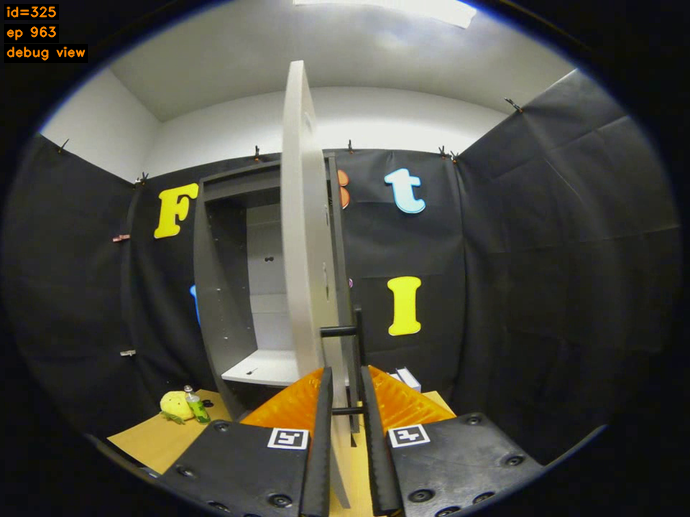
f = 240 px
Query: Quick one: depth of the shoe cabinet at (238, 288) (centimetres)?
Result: 66.6
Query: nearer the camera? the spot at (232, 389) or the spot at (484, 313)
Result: spot at (232, 389)
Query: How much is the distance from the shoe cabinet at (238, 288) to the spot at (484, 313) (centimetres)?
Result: 93.7
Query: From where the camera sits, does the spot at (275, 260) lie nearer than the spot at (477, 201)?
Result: Yes
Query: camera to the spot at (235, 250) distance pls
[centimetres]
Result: 67.3
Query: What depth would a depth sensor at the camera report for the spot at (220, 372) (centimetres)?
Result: 46.0
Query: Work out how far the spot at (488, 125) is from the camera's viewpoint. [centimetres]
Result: 115.2
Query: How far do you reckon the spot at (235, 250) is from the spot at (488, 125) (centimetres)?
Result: 176.8
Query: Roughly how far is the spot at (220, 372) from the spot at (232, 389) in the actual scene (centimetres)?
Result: 7.9
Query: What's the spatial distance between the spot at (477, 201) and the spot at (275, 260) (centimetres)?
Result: 87.7
